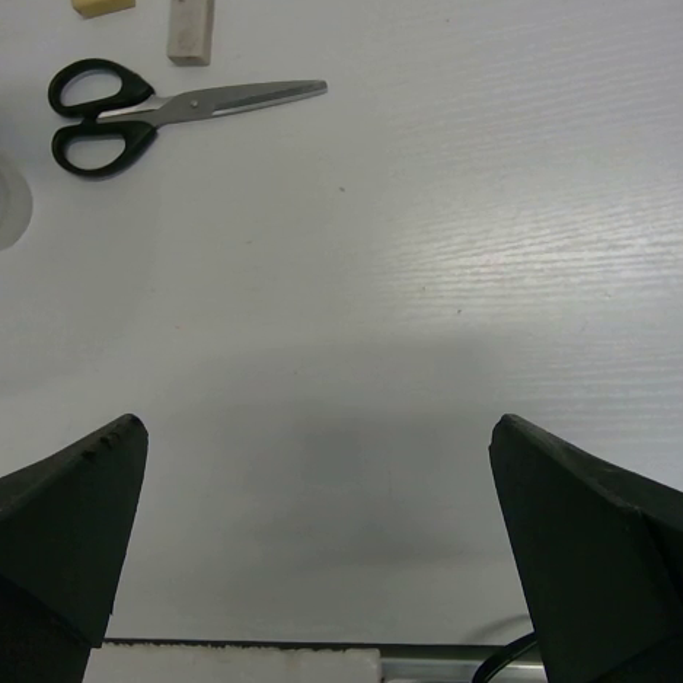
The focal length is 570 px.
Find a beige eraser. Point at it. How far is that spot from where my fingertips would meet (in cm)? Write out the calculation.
Where the fingertips would meet: pixel (316, 427), depth ~ 14.9 cm
Beige eraser: pixel (182, 50), depth ~ 29.7 cm
Ahead = object depth - fingertip depth = 29.7 - 14.9 = 14.8 cm
Right of the fingertips ~ -7.2 cm
Down from the fingertips ~ -17.3 cm
Distance = sqrt(ahead**2 + right**2 + down**2) = sqrt(14.8**2 + (-7.2)**2 + (-17.3)**2) = 23.9 cm
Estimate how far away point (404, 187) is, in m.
0.28
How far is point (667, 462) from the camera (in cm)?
26.2
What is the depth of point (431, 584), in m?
0.29
